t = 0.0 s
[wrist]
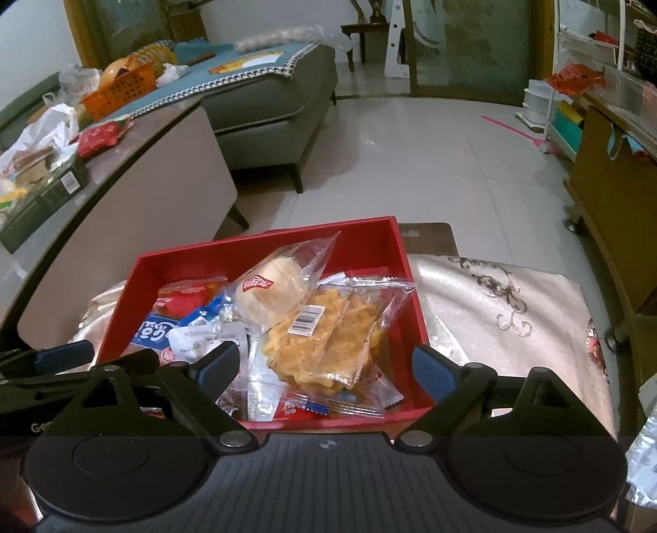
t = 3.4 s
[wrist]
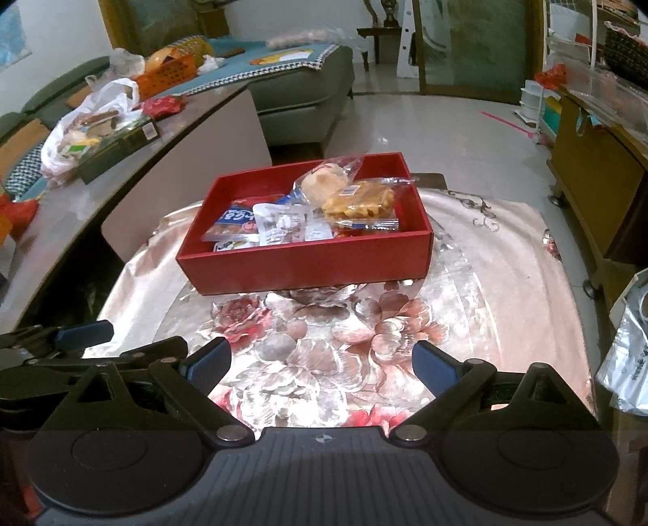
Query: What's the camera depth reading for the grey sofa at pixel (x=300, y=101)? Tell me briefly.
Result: Looks like 0.82 m.
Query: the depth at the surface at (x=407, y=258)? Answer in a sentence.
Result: I'd say 0.31 m.
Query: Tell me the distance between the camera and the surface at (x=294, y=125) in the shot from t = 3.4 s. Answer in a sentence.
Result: That's 0.89 m.
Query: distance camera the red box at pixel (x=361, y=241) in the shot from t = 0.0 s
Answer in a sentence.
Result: I'd say 0.30 m.
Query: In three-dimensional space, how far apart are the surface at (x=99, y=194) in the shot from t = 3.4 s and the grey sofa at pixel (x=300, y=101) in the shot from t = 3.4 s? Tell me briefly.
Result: About 0.66 m apart.
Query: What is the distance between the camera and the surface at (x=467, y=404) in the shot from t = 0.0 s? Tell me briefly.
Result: 0.07 m.
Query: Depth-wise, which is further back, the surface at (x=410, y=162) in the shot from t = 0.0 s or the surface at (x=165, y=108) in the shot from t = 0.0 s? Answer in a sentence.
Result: My answer is the surface at (x=410, y=162) in the shot from t = 0.0 s.
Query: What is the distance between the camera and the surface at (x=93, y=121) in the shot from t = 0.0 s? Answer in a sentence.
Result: The depth is 0.77 m.
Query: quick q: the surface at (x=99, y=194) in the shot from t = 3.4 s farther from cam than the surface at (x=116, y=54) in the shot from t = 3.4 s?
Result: no
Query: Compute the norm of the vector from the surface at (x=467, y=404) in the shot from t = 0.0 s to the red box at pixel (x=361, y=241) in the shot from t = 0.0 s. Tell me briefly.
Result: About 0.24 m.
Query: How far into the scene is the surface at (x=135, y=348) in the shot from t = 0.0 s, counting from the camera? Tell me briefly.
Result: 0.23 m or so.
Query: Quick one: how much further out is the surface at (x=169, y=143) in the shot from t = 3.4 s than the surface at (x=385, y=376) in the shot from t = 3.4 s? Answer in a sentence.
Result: Depth difference is 0.21 m.
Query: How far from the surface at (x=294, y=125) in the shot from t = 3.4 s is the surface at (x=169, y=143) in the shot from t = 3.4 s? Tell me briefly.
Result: Somewhere around 0.51 m.
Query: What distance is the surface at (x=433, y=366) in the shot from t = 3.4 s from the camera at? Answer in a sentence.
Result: The surface at (x=433, y=366) in the shot from t = 3.4 s sits about 0.10 m away.
